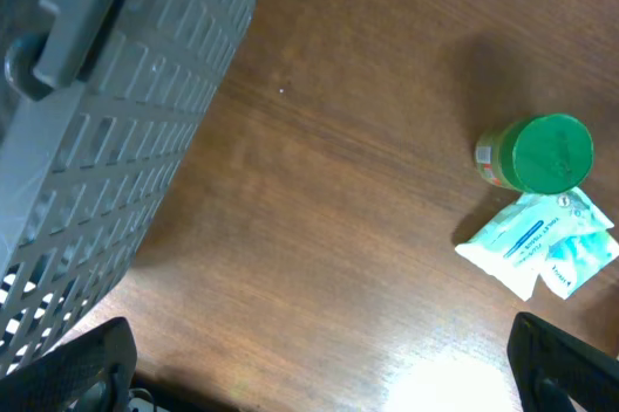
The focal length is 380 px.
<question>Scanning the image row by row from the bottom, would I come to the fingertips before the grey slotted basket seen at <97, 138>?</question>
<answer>Yes</answer>
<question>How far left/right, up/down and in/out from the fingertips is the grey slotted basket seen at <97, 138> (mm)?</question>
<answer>Left 108 mm / up 20 mm / forward 104 mm</answer>
